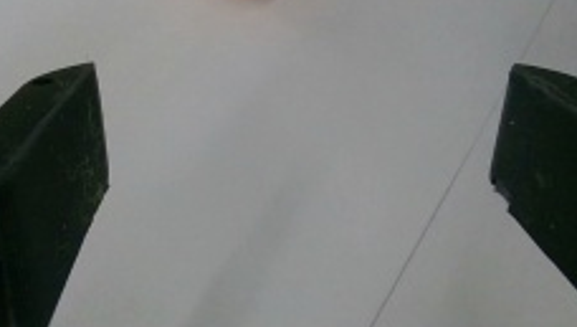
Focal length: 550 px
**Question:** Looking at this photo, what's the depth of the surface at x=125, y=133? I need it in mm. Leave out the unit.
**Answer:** 199

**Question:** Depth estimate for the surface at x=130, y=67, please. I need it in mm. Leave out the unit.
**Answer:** 214

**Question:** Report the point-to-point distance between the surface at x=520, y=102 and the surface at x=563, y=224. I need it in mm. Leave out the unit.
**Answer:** 23

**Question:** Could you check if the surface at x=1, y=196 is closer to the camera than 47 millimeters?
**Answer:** No

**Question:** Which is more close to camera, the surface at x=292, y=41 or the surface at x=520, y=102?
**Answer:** surface at x=520, y=102

